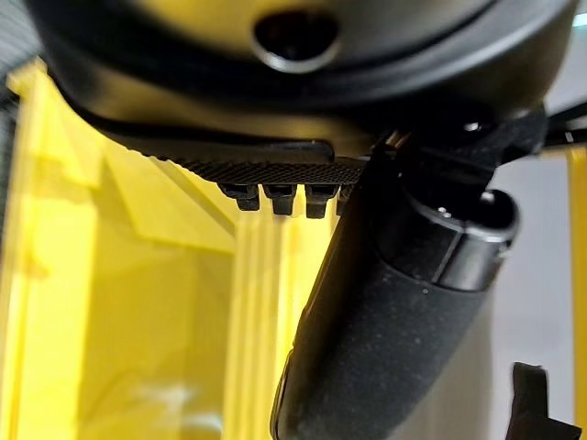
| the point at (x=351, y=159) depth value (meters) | 0.07 |
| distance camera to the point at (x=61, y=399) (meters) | 0.40 |
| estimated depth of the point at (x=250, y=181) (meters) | 0.10 |
